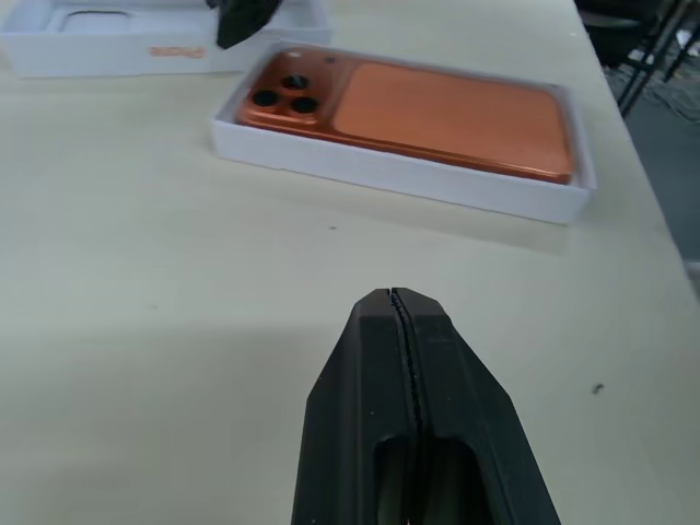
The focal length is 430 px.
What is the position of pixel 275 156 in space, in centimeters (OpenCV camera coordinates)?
(-3.8, -5.4, 21.8)

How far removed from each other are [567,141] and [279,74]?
0.495 ft

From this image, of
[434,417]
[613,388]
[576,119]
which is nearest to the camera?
[434,417]

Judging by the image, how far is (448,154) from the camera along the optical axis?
0.199m

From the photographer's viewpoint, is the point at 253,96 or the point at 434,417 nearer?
the point at 434,417

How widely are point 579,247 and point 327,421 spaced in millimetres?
187

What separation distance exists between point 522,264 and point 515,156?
5.0cm

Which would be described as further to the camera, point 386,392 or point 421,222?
point 421,222

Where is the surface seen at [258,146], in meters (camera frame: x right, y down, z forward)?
(-0.046, -0.059, 0.215)

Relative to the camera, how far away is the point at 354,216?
0.688 feet

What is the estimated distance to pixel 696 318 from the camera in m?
0.182

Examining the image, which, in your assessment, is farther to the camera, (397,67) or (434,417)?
(397,67)

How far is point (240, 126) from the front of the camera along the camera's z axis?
20.6cm

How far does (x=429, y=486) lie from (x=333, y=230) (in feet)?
0.497

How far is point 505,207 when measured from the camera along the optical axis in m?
0.210

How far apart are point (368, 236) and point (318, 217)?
1.03 inches

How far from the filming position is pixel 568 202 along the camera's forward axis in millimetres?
200

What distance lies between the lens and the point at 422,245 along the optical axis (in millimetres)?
201

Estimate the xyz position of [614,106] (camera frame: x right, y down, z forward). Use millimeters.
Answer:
(173, -104, 280)

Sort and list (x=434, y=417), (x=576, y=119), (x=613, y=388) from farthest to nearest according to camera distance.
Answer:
(x=576, y=119)
(x=613, y=388)
(x=434, y=417)

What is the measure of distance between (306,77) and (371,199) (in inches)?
3.01

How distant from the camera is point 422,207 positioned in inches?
8.46

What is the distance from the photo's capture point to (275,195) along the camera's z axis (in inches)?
8.48
